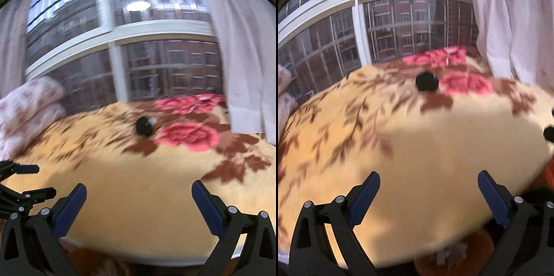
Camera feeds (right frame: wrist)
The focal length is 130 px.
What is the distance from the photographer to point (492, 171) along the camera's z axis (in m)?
0.165

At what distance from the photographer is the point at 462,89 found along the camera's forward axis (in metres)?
0.375

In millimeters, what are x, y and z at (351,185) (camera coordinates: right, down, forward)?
(-105, 75, 182)

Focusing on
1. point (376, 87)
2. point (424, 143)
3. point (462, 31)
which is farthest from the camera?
point (462, 31)

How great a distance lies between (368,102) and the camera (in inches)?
14.19

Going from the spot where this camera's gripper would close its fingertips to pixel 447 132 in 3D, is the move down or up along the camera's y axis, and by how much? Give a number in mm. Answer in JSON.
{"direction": "up", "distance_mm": 45}

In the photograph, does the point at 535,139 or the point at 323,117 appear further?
the point at 323,117

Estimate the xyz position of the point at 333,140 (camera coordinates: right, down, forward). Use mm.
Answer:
(-203, 6, 273)

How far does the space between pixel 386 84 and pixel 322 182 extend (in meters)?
0.373

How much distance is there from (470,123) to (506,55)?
52.9 cm

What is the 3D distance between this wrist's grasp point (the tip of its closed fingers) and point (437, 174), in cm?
5.5

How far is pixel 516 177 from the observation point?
0.152m

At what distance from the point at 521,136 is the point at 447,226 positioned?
217 mm

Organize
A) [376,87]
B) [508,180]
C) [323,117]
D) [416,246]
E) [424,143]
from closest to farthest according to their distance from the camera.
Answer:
[416,246]
[508,180]
[424,143]
[323,117]
[376,87]

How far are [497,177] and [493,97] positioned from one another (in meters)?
0.292

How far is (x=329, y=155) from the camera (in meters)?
0.245

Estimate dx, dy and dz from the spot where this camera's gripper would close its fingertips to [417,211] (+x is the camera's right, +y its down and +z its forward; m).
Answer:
(-0.014, 0.057, 0.016)

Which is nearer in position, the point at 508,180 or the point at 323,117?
the point at 508,180

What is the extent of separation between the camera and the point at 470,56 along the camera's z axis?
1.900ft

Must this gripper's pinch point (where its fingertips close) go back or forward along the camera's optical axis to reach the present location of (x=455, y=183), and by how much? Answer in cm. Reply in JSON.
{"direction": "forward", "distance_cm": 3.3}

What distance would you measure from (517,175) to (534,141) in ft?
0.322

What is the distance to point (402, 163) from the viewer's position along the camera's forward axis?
0.203 m

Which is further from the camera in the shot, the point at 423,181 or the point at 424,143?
the point at 424,143

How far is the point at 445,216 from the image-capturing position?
0.138 meters

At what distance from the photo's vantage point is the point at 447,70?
1.588 ft

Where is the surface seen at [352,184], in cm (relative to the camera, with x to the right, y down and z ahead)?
(-10.3, 7.4, 18.3)

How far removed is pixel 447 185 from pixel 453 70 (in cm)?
48.7
